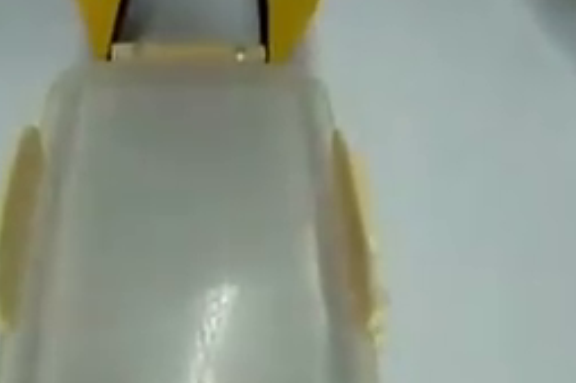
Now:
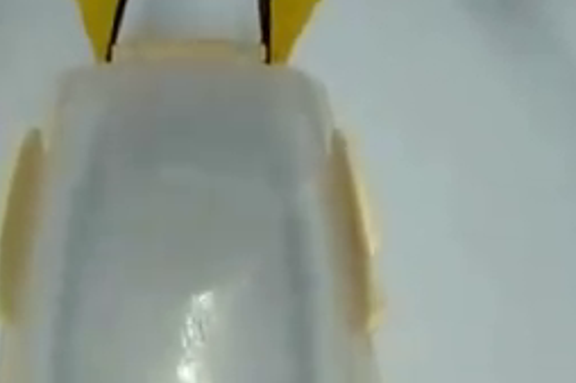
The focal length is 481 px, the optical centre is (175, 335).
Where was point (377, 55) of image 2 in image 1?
[548, 370]
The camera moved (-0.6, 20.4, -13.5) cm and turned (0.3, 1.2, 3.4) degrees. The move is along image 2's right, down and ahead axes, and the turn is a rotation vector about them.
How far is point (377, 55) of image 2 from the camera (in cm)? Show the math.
Match in image 1: (548, 370)
Lens distortion: too large to triangulate
Depth by eye: about 27.7 cm
